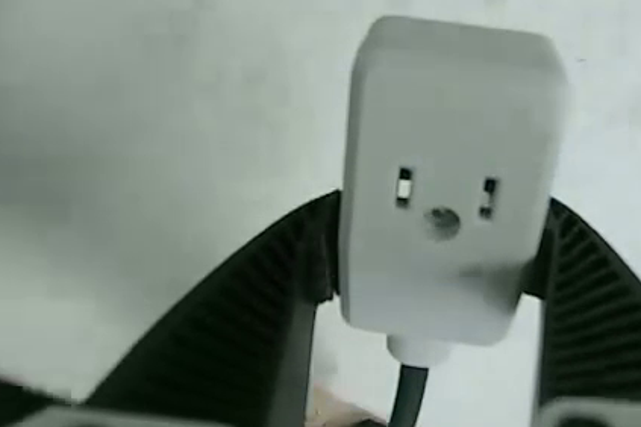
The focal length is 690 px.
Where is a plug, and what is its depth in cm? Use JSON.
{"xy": [456, 105], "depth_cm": 10.2}
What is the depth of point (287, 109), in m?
0.219
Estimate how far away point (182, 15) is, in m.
0.206
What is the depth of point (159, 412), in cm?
8.1
